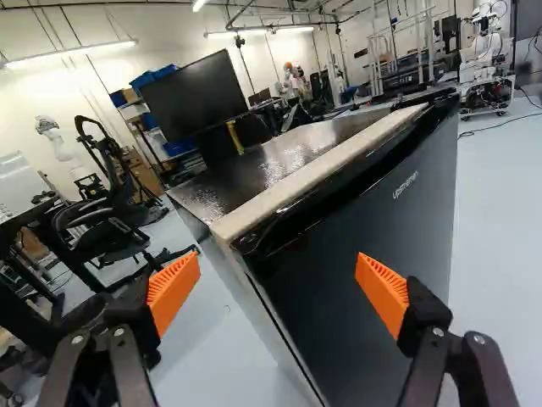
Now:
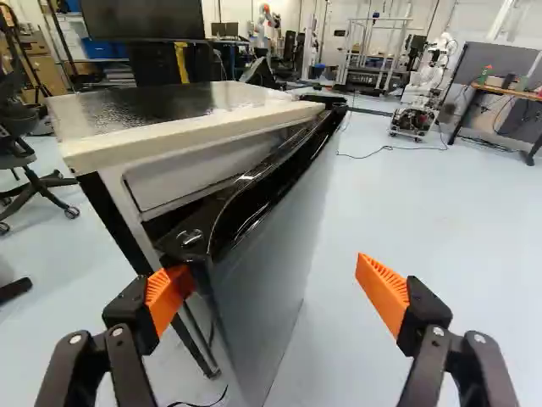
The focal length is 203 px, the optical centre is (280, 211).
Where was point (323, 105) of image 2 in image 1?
[425, 105]
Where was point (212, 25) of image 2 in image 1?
[249, 98]
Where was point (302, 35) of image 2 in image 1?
[325, 71]
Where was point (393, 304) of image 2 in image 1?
on the gripper
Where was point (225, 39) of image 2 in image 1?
[262, 104]
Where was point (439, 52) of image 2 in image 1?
[487, 19]
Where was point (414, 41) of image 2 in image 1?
[444, 25]
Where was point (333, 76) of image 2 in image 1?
[368, 92]
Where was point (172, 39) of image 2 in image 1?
[224, 121]
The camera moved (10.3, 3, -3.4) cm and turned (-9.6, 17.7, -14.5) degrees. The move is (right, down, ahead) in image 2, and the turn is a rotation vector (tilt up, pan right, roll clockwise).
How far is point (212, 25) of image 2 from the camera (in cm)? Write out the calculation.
Match in image 1: (249, 98)
Lens distortion: small
Corrected for the turn = (249, 98) rotated by (9.6, -17.7, 14.5) degrees = (214, 22)
Disparity in y = 22 − 25 = -3 px, too small to triangulate
Depth ≈ 529.3 cm
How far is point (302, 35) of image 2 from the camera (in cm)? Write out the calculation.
Match in image 1: (325, 71)
Lens distortion: small
Corrected for the turn = (325, 71) rotated by (9.6, -17.7, 14.5) degrees = (305, 33)
Disparity in x = 305 − 302 = 3 px, too small to triangulate
Depth ≈ 787.9 cm
